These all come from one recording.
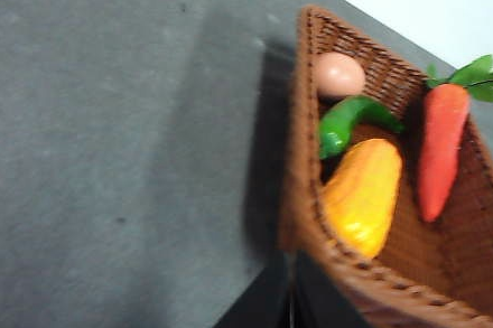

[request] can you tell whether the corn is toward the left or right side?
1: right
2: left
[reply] 1
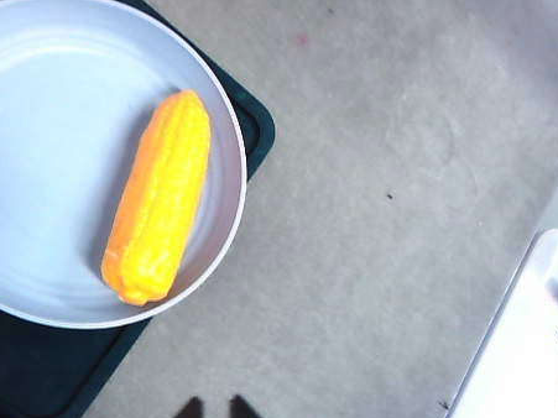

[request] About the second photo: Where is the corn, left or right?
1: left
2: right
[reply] 1
